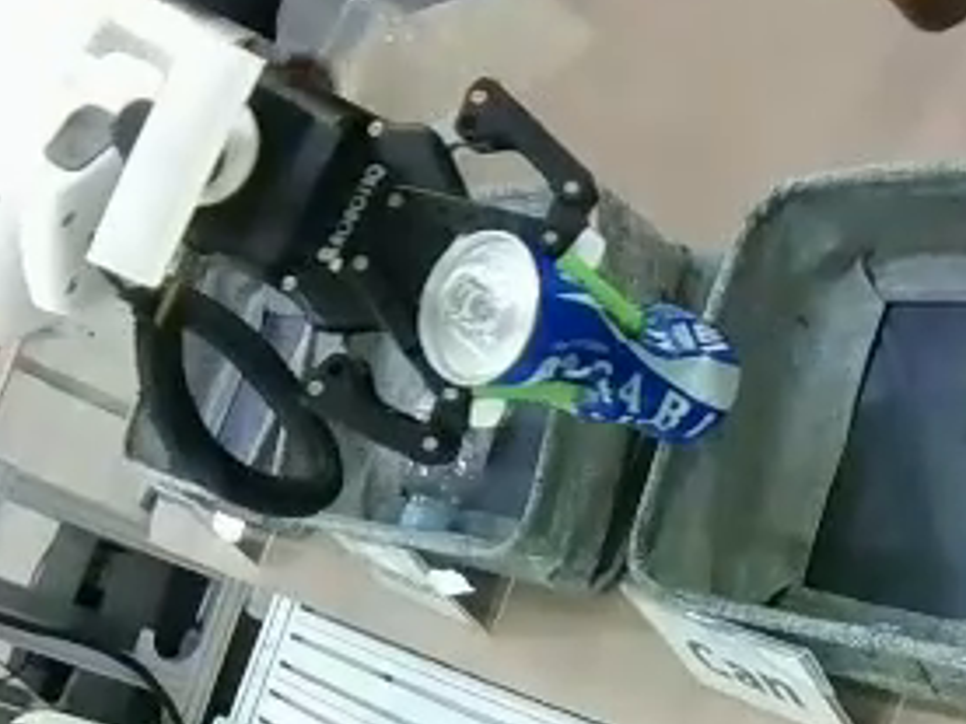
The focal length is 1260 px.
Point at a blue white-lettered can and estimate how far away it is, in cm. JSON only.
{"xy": [519, 323], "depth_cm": 40.9}
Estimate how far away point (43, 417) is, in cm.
300.4
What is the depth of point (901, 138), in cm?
69.3
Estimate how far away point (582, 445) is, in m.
0.677
